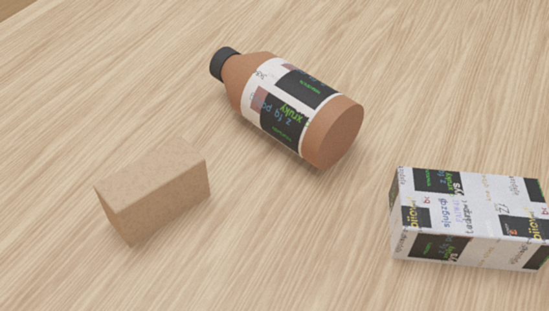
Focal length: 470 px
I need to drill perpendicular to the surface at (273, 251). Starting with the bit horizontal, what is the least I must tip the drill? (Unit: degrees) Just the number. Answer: 90
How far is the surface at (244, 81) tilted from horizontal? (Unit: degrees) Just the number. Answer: 46
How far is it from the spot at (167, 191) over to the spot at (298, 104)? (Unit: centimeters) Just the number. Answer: 11
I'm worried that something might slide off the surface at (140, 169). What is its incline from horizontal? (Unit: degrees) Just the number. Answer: 0
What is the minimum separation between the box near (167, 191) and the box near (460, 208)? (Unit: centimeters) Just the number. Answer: 13
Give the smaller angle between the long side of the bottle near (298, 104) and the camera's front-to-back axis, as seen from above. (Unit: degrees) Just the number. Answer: 48
